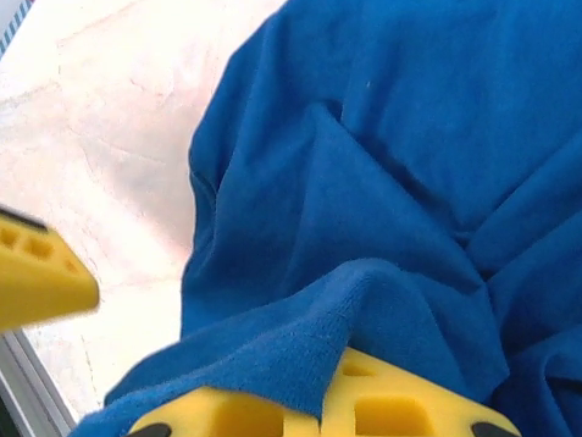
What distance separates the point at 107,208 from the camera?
366mm

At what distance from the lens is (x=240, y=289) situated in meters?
0.261

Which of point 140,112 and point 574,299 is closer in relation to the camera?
point 574,299

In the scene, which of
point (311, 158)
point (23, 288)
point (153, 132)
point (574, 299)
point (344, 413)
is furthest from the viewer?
point (153, 132)

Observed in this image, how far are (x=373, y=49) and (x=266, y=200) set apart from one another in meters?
0.093

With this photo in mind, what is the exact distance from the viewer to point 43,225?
0.685 feet

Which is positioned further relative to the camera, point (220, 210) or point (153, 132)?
point (153, 132)

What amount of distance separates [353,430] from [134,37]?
40.6 cm

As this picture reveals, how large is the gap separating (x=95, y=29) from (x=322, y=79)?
283mm

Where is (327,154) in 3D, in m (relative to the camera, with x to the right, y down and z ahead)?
(0.018, -0.031, 0.229)

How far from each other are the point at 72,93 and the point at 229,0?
178 mm

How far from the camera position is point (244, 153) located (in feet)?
0.839

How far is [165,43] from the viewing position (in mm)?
375

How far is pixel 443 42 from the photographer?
0.211 m

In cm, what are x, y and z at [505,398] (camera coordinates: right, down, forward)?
(7.7, 6.5, 17.2)

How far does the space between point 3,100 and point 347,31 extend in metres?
0.412

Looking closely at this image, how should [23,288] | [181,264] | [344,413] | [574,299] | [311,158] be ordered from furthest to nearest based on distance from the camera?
1. [181,264]
2. [311,158]
3. [23,288]
4. [574,299]
5. [344,413]

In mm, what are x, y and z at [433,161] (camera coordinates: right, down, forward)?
(64, -26, 213)

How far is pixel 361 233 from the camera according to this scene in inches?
8.53

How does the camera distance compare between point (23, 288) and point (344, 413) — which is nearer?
point (344, 413)

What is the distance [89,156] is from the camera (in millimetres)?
394

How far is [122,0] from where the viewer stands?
42.3 cm

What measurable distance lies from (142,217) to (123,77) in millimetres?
131
